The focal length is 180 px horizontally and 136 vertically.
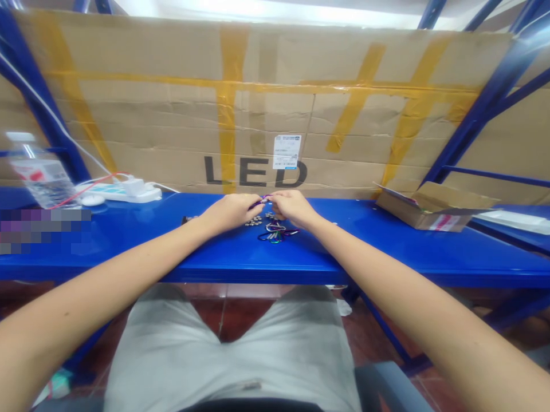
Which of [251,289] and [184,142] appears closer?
[184,142]

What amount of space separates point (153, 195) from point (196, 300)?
0.882 metres

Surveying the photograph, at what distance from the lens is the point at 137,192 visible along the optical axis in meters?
0.466

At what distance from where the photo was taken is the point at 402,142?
22.42 inches

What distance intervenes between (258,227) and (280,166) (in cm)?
29.7

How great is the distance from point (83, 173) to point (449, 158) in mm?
1125

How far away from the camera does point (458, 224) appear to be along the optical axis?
1.559 ft

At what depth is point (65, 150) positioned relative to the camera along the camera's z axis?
46.2 cm

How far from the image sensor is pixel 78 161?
1.611 feet

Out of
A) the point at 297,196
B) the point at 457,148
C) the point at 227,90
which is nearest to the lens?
the point at 297,196

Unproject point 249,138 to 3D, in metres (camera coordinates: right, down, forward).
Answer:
(-0.074, -0.258, 0.519)

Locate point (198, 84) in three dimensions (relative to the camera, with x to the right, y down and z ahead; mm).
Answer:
(-188, -399, 431)

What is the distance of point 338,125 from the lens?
1.708ft

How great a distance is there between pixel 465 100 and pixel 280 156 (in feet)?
1.659

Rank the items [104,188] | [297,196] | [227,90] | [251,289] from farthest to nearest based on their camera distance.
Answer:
1. [251,289]
2. [104,188]
3. [227,90]
4. [297,196]

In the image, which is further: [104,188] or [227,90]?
[104,188]

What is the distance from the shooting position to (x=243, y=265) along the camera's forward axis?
1.016 feet

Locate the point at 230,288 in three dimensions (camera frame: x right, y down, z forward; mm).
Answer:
(-273, 672, 1083)

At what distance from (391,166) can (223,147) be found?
1.764 ft

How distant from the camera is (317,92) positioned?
468mm

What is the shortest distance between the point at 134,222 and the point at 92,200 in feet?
0.418

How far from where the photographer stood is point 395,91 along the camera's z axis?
0.483 meters

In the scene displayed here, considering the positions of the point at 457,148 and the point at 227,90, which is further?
the point at 457,148
